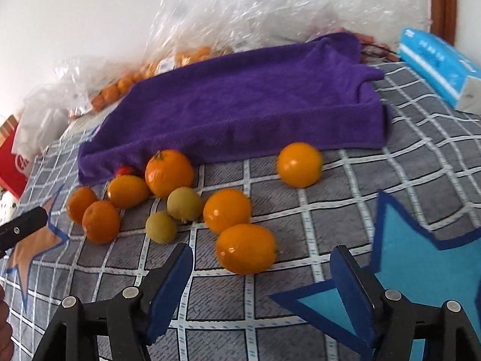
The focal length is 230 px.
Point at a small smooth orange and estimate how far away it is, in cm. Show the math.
Location: (298, 160)
Endpoints: (296, 187), (302, 142)
Span in pixels = √((302 - 296)² + (187 - 142)²) = 45 px
Physical span ≈ 3.4 cm
Depth = focal length × physical span / span in pixels = 230 × 3.4 / 45 = 17.4 cm
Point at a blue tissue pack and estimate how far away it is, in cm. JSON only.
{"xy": [433, 53], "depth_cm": 19.9}
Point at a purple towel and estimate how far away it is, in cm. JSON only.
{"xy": [247, 105], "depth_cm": 26.1}
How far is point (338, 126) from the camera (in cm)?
17.9
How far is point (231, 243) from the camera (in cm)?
12.9
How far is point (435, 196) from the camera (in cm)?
13.9
